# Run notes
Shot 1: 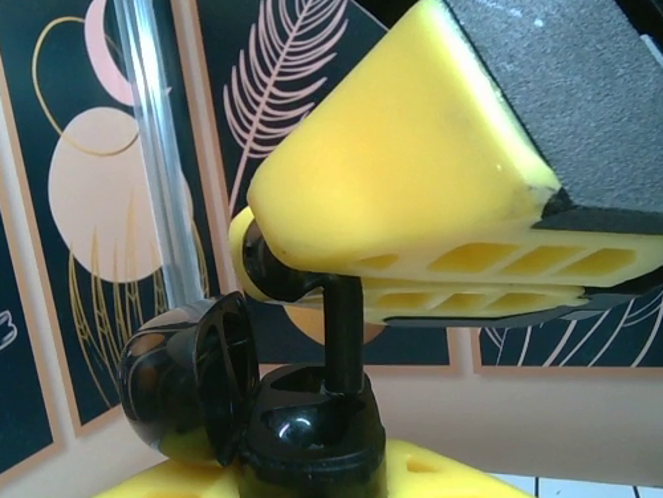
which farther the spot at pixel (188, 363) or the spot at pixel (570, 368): The spot at pixel (570, 368).
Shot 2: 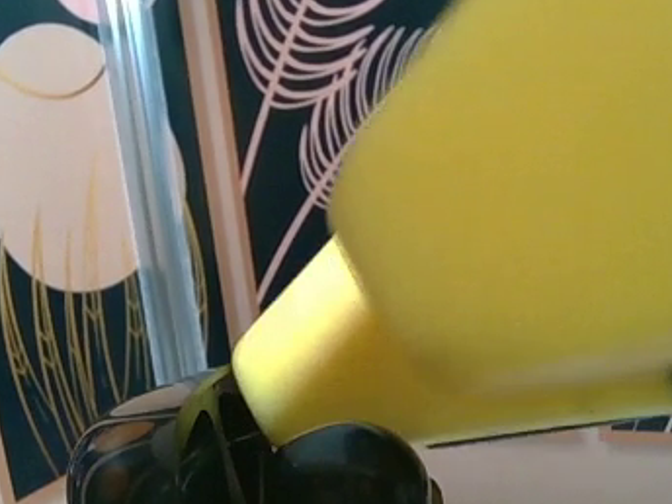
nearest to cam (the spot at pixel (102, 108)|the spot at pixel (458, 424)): The spot at pixel (458, 424).
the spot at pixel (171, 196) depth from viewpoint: 82.9cm.
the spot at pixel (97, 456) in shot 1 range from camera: 66.8cm.
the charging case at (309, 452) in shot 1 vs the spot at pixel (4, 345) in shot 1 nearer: The charging case at (309, 452) in shot 1.
